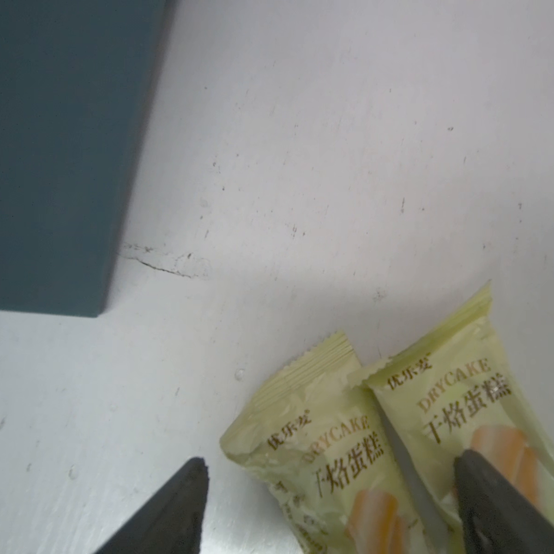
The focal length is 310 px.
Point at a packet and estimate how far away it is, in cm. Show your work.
Location: (306, 437)
Opposite edges: (269, 489), (387, 441)
Size in pixels = sqrt((387 - 269)**2 + (489 - 441)**2) = 127 px
Real size ~ 4.0 cm
Distance = focal length * real size / size in pixels = 310 * 4.0 / 127 = 9.8 cm
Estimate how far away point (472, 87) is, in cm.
14.3
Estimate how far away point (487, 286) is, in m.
0.122
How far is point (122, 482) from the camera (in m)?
0.116
